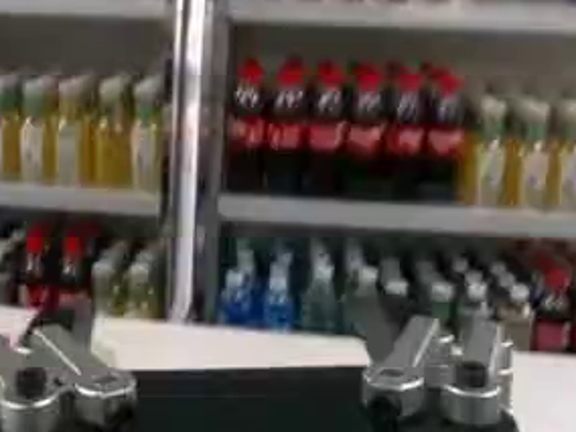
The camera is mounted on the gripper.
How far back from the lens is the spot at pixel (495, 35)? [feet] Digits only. 4.9
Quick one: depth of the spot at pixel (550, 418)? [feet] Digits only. 1.5
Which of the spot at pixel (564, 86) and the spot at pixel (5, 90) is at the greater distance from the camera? spot at pixel (564, 86)
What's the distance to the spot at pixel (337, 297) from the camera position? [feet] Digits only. 4.3
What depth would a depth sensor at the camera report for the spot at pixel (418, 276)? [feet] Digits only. 4.4
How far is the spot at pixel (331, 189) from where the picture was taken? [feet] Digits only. 4.1
